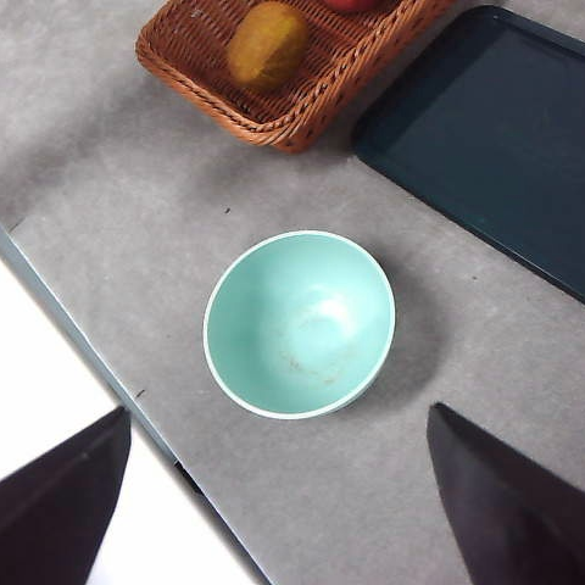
<question>With the gripper not moving, is it right or left that the basket at (x=180, y=45) must go in the image to align with it?
(A) right
(B) left</question>
<answer>(A)</answer>
<question>The bowl at (x=300, y=311) left or right of gripper?
(A) left
(B) right</question>
<answer>(B)</answer>
<question>moving the gripper 20 cm forward: do the fingertips end up short of the bowl at (x=300, y=311)?
(A) Yes
(B) No</question>
<answer>(A)</answer>
